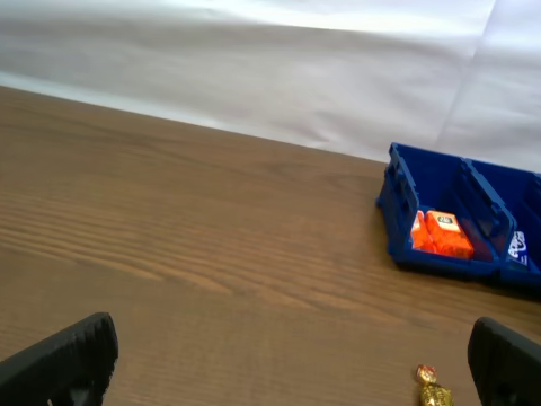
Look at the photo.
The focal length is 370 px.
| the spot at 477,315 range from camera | 34.4 cm |
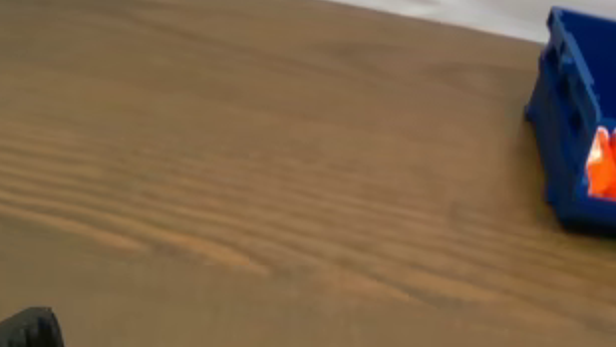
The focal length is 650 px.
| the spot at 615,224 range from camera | 36.6 cm |
